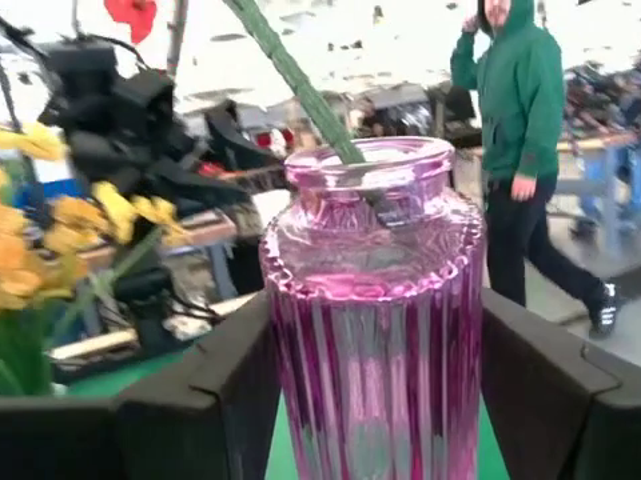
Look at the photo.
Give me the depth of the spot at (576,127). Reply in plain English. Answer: I'd say 309.1 centimeters.
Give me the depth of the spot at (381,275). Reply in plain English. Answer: I'd say 7.9 centimeters.
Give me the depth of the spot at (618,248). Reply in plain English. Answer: I'd say 296.5 centimeters.
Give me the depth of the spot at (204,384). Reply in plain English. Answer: I'd say 6.2 centimeters.
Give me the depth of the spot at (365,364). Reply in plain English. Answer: I'd say 8.1 centimeters.
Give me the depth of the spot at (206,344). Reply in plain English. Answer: I'd say 7.5 centimeters.
